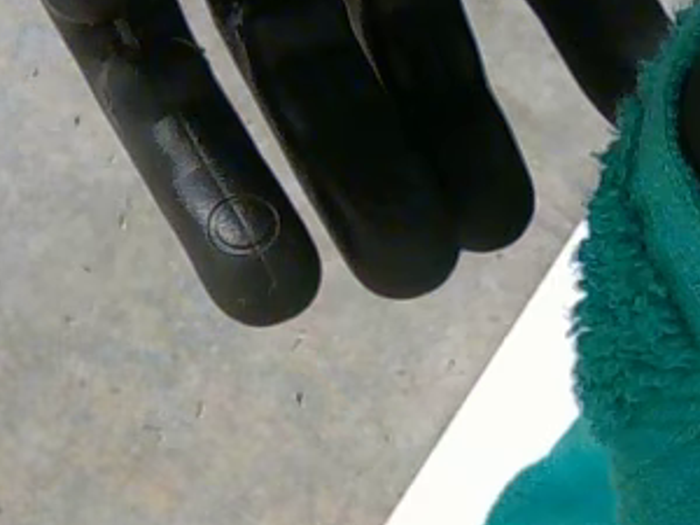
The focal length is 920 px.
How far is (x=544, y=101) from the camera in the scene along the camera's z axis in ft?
2.181

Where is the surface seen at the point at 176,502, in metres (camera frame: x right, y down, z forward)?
(-0.114, 0.161, 0.631)

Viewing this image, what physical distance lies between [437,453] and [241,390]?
141 mm

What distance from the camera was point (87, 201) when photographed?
2.055ft

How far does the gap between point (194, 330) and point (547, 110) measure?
29.3cm

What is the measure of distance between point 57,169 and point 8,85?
59mm

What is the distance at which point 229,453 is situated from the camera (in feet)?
2.083

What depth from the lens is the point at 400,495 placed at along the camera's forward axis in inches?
25.51

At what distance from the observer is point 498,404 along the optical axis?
58.1cm

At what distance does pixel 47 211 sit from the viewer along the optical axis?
0.624 metres

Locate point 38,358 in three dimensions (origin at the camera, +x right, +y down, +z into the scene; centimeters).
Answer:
(-19.5, 6.2, 62.2)

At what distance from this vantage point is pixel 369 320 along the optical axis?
64.7cm

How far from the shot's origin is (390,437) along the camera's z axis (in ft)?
2.126

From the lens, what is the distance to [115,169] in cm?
62.9

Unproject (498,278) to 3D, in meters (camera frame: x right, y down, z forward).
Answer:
(0.108, 0.012, 0.659)
